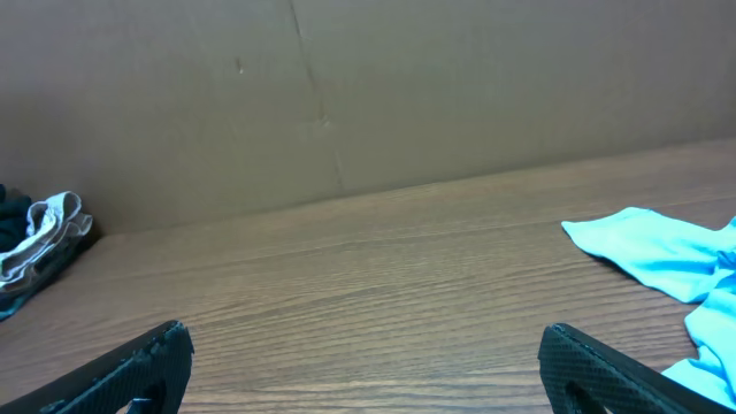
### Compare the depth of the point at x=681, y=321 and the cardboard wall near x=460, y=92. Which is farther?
The cardboard wall near x=460, y=92.

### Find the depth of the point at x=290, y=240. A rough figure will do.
553 millimeters.

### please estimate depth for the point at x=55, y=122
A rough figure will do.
610 millimeters.

